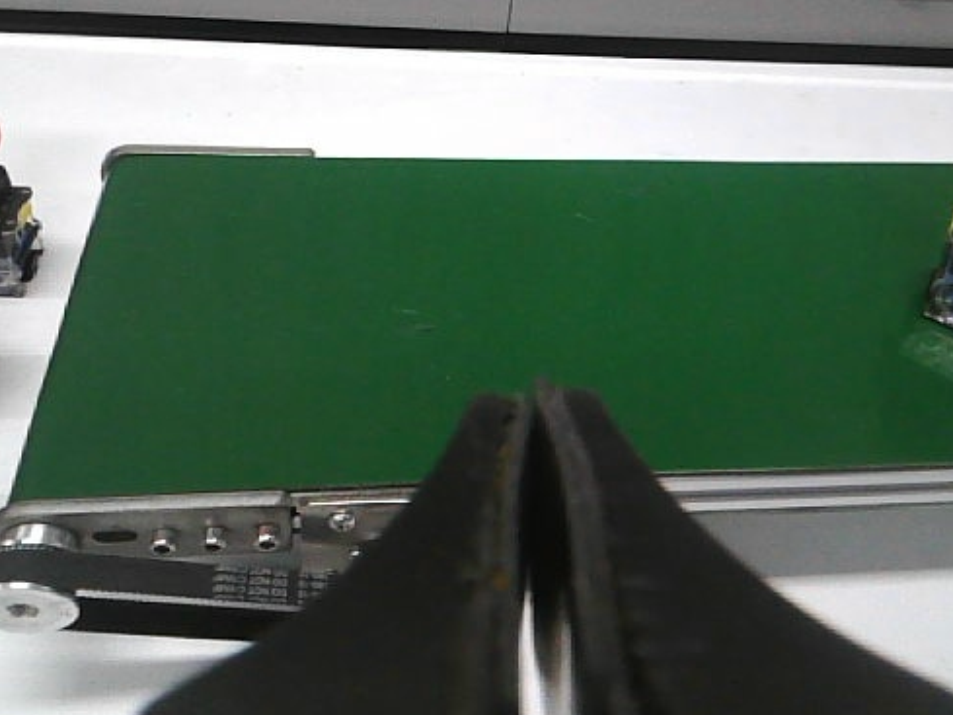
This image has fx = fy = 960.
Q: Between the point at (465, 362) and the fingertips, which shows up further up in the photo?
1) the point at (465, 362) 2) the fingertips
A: 1)
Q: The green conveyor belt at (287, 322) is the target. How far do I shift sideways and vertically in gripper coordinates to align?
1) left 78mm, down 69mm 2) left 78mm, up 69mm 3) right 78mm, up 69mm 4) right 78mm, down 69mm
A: 1)
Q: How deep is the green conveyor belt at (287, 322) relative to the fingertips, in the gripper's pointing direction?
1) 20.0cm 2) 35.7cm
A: 1)
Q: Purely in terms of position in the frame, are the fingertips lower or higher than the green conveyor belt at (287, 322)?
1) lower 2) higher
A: 1)
